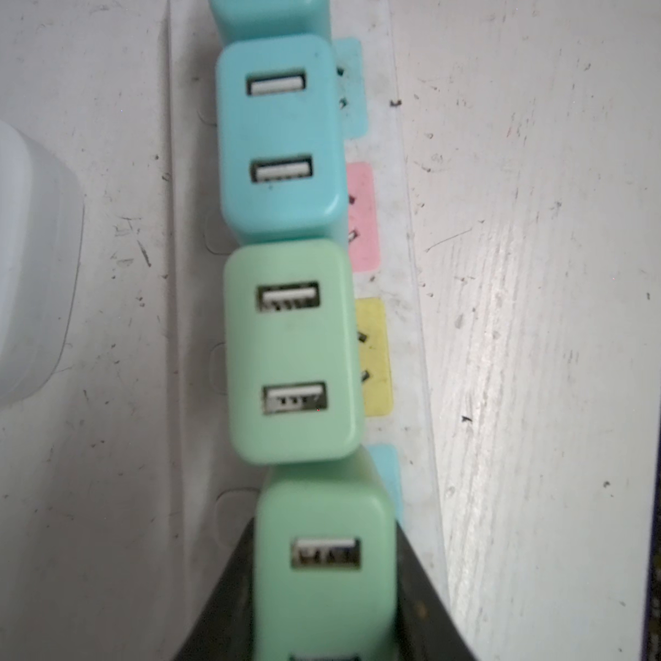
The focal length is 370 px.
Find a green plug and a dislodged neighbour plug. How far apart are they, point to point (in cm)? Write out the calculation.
Green plug: at (324, 550), depth ≈ 6.5 cm
Dislodged neighbour plug: at (290, 350), depth ≈ 7.0 cm
Gap in the image plane ≈ 3.3 cm
Depth gap = 7.0 − 6.5 = 0.5 cm
Distance = √(gap in the image plane² + depth gap²) = √(3.3² + 0.5²) = 3.3 cm
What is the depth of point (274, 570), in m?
0.064
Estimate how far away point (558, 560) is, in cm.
13.4
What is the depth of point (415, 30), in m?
0.158
